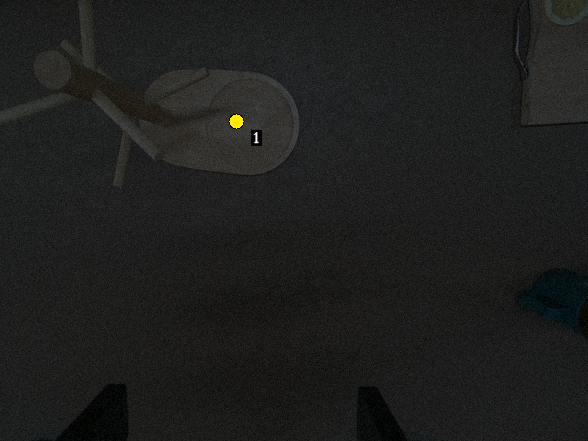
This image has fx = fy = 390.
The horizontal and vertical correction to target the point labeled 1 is 0.036 metres left and 0.200 metres up.
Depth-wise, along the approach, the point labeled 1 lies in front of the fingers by 0.391 metres.
